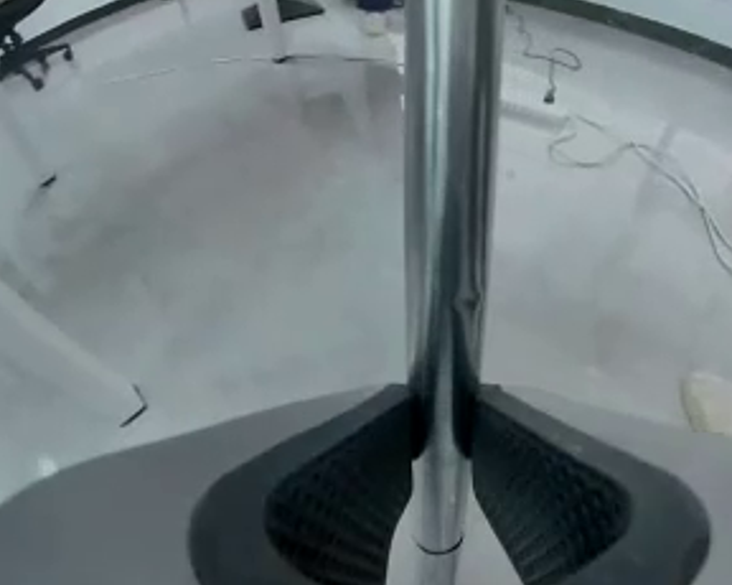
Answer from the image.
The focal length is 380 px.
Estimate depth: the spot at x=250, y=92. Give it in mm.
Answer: about 1093mm
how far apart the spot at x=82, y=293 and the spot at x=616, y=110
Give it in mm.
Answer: about 1340mm
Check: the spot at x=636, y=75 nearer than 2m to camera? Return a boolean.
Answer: true
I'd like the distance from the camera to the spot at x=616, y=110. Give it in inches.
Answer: about 32.0in
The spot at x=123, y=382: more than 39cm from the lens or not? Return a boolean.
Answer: true
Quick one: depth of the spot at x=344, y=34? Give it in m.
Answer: about 1.316m
